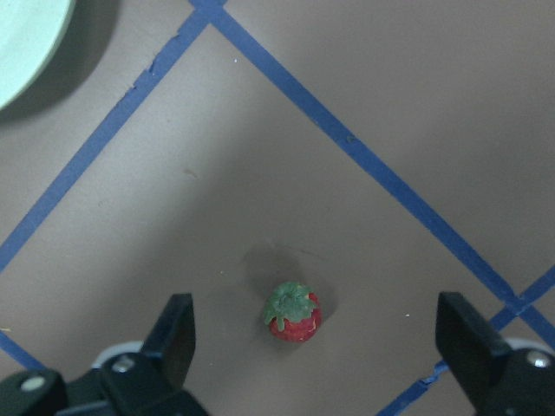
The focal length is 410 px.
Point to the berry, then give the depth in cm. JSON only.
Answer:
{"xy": [292, 313], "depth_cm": 22.1}

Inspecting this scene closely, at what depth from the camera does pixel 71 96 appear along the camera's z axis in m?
0.219

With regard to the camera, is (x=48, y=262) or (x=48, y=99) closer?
(x=48, y=99)

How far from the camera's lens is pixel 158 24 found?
0.210 metres

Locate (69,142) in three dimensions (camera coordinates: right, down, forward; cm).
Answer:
(-11.9, -3.5, 22.5)

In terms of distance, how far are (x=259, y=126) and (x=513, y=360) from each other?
0.522 feet

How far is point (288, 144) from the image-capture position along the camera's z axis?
21.9 cm

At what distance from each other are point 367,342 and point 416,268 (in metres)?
0.054

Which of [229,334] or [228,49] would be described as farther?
[229,334]

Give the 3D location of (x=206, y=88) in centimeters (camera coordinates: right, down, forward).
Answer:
(-4.1, -6.2, 21.5)

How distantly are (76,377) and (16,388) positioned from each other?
0.636ft

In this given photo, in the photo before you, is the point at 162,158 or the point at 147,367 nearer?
the point at 147,367

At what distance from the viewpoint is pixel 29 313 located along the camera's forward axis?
0.249 m

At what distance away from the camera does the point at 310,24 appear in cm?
20.6

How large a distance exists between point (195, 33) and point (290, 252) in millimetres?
128

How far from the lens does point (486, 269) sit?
0.228 metres

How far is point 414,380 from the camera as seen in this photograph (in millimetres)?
245

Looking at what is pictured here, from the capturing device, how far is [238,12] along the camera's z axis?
8.14 inches
